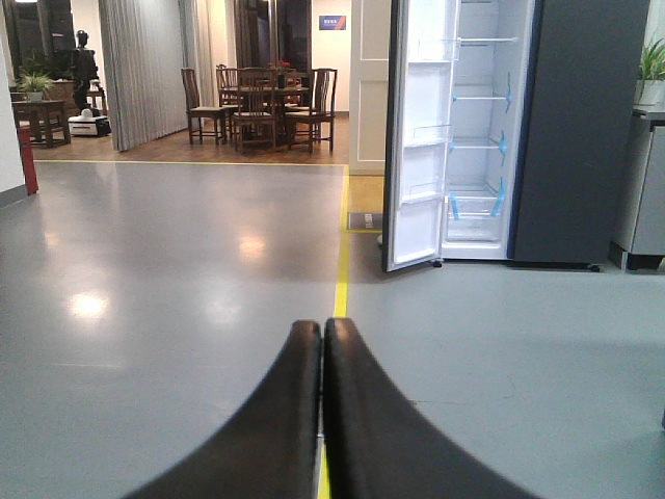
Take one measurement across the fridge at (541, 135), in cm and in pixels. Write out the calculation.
Actual size ~ 116.8 cm
Edges: (387, 135), (627, 135)
Size in pixels = 627 - 387 = 240 px
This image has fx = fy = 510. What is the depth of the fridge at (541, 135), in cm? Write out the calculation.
Distance = focal length * actual size / size in pixels = 510 * 116.8 / 240 = 248.2 cm
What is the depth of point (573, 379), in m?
1.74
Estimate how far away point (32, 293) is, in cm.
241.8
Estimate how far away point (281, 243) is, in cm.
310.6
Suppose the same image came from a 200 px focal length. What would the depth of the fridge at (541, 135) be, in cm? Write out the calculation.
Distance = focal length * actual size / size in pixels = 200 * 116.8 / 240 = 97.3 cm
